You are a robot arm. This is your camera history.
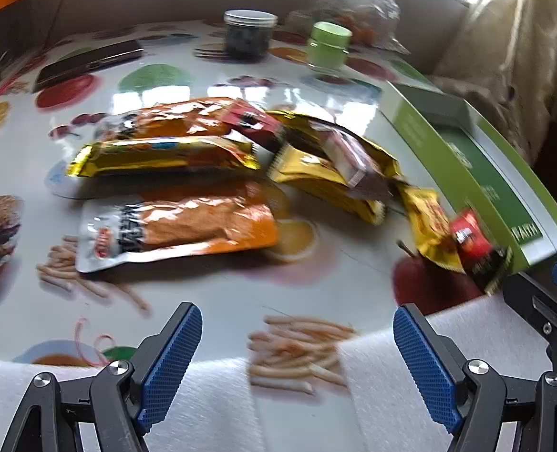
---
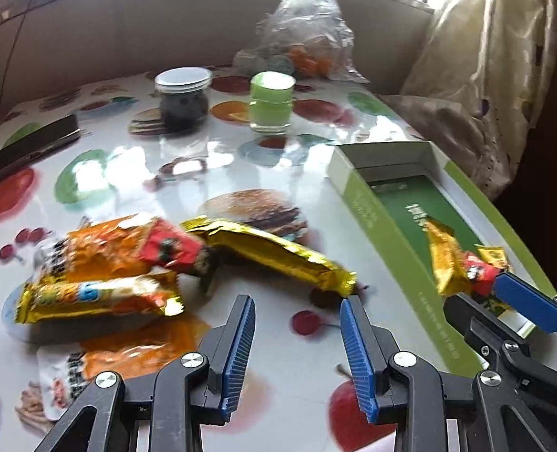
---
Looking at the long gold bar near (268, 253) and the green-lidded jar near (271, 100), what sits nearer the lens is the long gold bar.
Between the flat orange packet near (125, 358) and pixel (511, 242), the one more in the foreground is the flat orange packet near (125, 358).
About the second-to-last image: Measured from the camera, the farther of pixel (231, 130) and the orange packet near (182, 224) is pixel (231, 130).
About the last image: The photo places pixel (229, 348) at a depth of 8.5 centimetres.
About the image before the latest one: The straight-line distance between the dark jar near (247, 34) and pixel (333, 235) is 30.9 centimetres.
